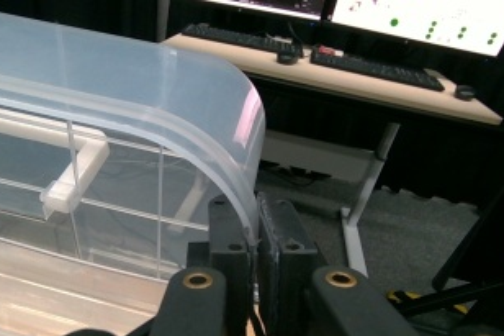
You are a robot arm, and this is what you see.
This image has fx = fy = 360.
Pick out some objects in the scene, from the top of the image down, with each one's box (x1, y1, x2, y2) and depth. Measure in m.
- black keyboard: [182, 25, 304, 57], 1.257 m
- wooden desk: [164, 34, 502, 275], 1.001 m
- black keyboard: [311, 46, 445, 92], 1.199 m
- black computer mouse: [277, 51, 299, 66], 1.110 m
- black computer mouse: [453, 85, 476, 102], 1.083 m

